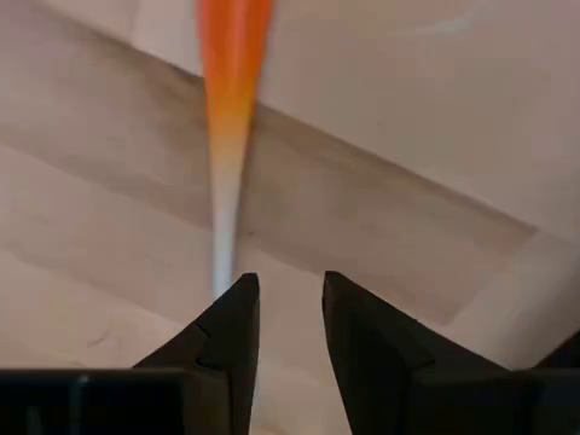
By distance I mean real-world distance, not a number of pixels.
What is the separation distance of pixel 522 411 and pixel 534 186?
88 mm

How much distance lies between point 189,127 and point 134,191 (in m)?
0.030

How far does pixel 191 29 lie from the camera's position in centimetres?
9.7

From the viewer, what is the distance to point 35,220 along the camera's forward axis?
0.131 m

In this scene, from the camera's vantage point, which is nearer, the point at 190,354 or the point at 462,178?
the point at 190,354

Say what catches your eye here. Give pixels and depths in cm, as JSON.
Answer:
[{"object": "orange-handled fork", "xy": [231, 109], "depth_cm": 10.4}]

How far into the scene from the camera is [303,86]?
10.3 centimetres

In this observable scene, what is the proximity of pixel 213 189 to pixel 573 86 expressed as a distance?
9.6 cm

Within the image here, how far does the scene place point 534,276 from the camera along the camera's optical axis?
127mm

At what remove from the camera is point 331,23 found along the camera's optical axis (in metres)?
0.095

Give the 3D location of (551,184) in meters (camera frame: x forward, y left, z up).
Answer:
(0.111, -0.071, 0.009)

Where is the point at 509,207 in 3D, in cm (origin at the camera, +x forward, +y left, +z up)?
(11.6, -6.2, 0.3)

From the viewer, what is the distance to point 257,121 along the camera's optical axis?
0.354 ft

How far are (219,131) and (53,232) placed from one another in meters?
0.075

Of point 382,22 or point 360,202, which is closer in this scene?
point 382,22

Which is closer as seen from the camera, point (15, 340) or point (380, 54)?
point (380, 54)

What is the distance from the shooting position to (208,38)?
9.6 cm

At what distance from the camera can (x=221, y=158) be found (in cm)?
11.2
